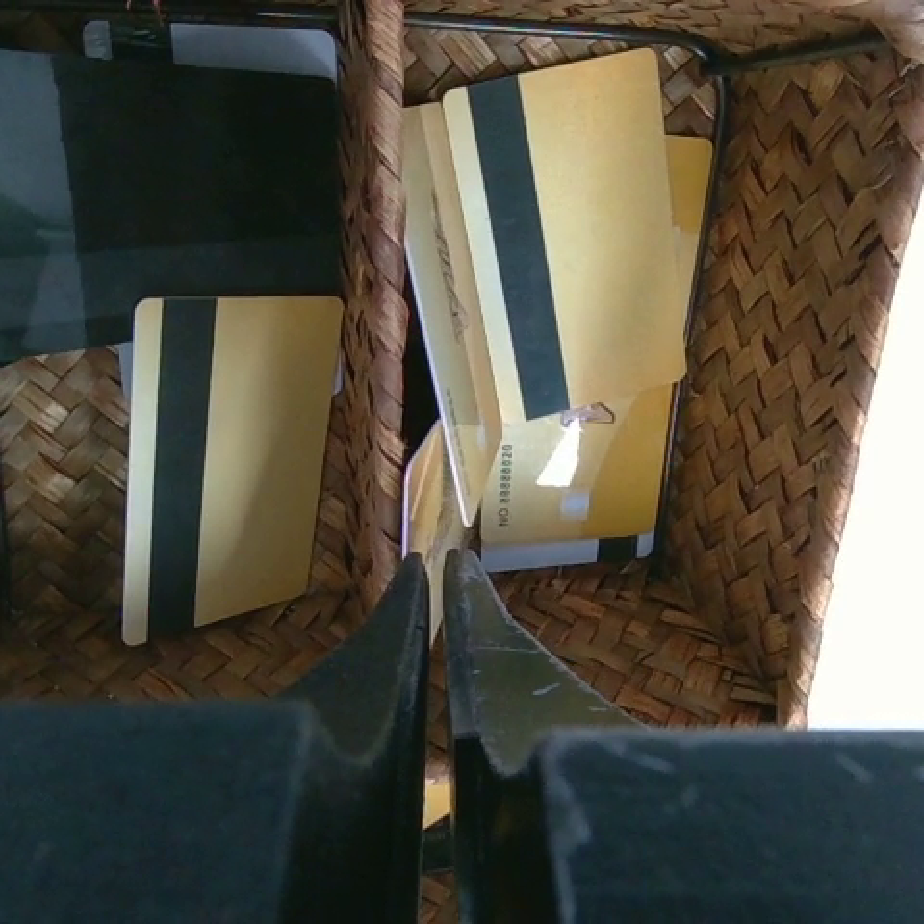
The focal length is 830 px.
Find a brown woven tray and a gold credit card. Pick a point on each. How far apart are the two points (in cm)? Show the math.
Brown woven tray: at (684, 630), depth ≈ 22.6 cm
Gold credit card: at (561, 126), depth ≈ 20.3 cm
Difference in the image plane ≈ 13.3 cm
Depth difference = 22.6 - 20.3 = 2.3 cm
Straight-line distance = √(difference in the image plane² + depth difference²) = √(13.3² + 2.3²) = 13.5 cm
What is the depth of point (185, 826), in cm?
3.1
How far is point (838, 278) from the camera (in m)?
0.17
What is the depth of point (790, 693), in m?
0.19
